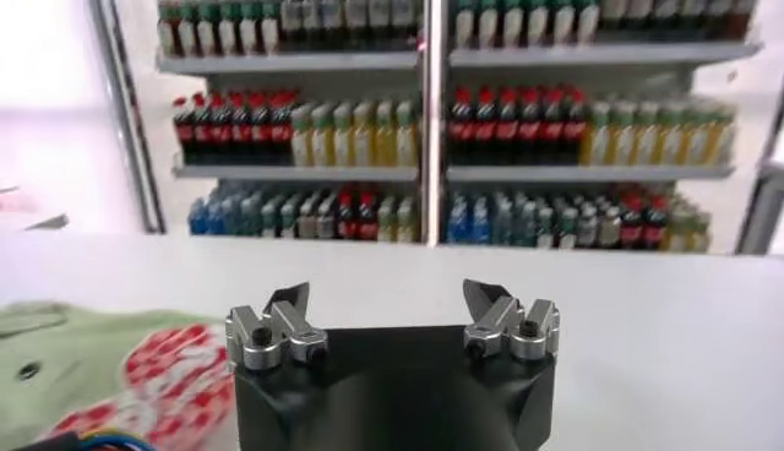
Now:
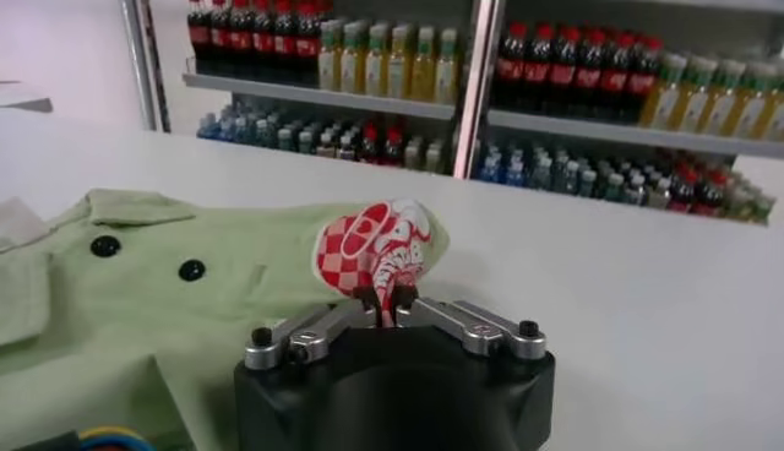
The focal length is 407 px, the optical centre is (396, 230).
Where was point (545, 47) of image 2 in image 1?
[489, 108]
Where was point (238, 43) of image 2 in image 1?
[219, 136]
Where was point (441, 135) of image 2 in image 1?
[410, 192]
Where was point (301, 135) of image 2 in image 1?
[284, 208]
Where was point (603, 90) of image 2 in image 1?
[542, 139]
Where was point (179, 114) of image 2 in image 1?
[171, 204]
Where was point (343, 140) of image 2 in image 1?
[322, 208]
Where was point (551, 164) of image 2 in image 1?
[511, 207]
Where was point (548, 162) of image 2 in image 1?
[508, 206]
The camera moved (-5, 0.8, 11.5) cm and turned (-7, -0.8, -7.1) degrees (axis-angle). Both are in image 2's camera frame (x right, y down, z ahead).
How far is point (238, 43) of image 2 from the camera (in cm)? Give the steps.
In image 1: (219, 136)
Lens distortion: small
With the camera's turn undone = (219, 136) rotated by (7, 0.8, 7.1) degrees = (235, 61)
Disparity in y = 61 − 43 = 18 px
Pixels from centre = 61 − 230 = -169 px
Depth = (focal length × move down − pixels from centre × move ahead) / disparity = (407 × 0.8 − (-169) × 11.5) / 18 = (325.6 − (-1943.5)) / 18 = 2269.1 / 18 = 126.1 cm
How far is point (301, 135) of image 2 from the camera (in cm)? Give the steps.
In image 1: (284, 208)
Lens distortion: small
With the camera's turn undone = (284, 208) rotated by (7, 0.8, 7.1) degrees = (295, 144)
Disparity in y = 144 − 135 = 9 px, too small to triangulate
Depth ≈ 135.6 cm
